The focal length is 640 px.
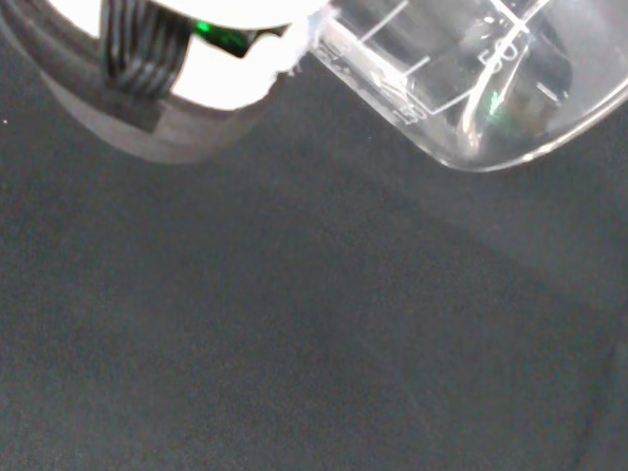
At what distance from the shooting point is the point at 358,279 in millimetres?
257

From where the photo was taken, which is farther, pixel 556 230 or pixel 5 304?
pixel 556 230

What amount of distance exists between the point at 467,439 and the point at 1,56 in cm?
22.7

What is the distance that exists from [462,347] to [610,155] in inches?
4.68

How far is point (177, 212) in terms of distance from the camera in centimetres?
24.0

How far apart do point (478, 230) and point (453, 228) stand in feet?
0.040

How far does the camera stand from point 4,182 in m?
0.224

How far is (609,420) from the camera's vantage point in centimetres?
28.2

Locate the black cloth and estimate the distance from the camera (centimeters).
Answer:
(297, 324), 24.7 centimeters

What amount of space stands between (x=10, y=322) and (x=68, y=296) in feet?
0.064

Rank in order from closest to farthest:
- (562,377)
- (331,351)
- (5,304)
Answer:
(5,304) → (331,351) → (562,377)

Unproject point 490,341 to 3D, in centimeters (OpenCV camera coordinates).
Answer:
(7.4, 4.4, 27.0)

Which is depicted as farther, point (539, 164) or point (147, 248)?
point (539, 164)

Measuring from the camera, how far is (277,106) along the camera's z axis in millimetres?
256

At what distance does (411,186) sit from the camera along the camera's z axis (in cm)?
26.9

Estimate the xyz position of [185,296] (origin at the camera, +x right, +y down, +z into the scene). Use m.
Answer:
(-0.047, 0.022, 0.236)

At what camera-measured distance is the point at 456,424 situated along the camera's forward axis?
26.1 cm

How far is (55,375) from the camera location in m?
0.220
